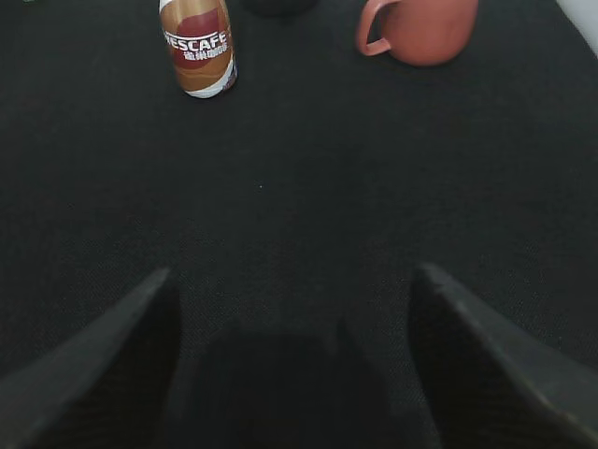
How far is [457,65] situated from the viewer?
12.24 inches

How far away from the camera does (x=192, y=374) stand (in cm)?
19.5

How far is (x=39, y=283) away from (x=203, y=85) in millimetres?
143

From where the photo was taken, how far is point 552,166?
10.01 inches

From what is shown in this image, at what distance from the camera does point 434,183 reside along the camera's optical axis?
25.1 centimetres

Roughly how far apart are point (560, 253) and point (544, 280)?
18mm

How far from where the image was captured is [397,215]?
0.240 meters

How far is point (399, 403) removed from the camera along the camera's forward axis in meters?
0.185

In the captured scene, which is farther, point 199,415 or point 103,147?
point 103,147

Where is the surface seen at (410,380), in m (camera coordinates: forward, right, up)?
(0.190, 0.045, -0.071)

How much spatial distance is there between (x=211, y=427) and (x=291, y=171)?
0.137 m

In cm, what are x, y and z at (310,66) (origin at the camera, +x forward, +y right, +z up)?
(31.9, 0.7, 9.8)

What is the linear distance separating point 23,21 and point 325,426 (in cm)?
38.4

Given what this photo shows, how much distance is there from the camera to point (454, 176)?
254 millimetres

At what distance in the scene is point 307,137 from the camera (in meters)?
0.277

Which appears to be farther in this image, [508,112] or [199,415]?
[508,112]

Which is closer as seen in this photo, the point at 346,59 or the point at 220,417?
the point at 220,417

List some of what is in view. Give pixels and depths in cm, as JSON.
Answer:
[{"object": "Nescafe bottle", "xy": [195, 47], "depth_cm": 25.9}, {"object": "reddish mug", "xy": [420, 27], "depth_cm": 27.9}]
